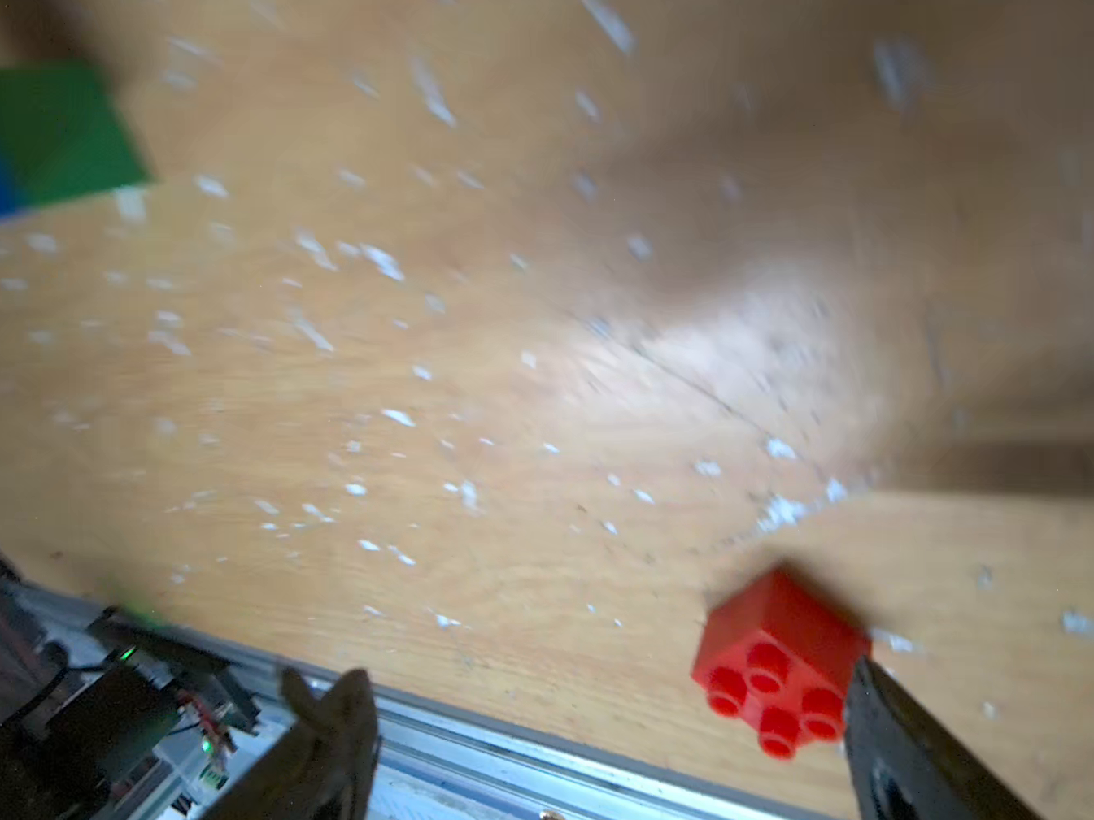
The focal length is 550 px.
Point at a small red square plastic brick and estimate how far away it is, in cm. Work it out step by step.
Position in the image: (780, 650)
Edge pixels: (742, 718), (827, 608)
Size in the image = sqrt((827 - 742)^2 + (718 - 608)^2) = 139 px
Real size ≈ 3.3 cm
Depth = focal length * real size / size in the image = 550 * 3.3 / 139 = 13.1 cm
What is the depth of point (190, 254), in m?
0.176
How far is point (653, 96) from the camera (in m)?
0.098
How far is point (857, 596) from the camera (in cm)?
13.2
